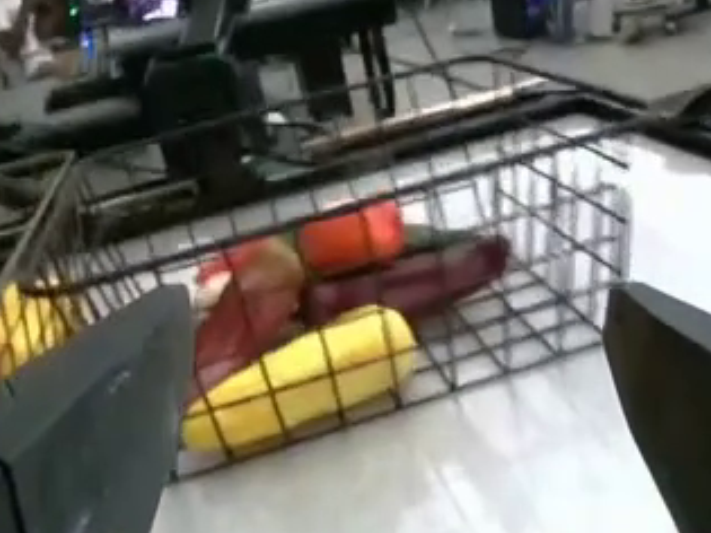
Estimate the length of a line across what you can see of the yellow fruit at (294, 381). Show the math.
True size ~ 4.0 cm
Endpoints: (277, 348), (313, 418)
Size in pixels = sqrt((313 - 277)**2 + (418 - 348)**2) = 79 px
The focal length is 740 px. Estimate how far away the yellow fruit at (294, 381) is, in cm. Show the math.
Distance from the camera = focal length * true size / size in pixels = 740 * 4.0 / 79 = 37.5 cm
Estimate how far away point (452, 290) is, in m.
0.440
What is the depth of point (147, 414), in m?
0.088
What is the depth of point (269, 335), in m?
0.420
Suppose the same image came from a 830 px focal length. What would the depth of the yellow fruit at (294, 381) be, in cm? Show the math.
Distance from the camera = focal length * true size / size in pixels = 830 * 4.0 / 79 = 42.0 cm
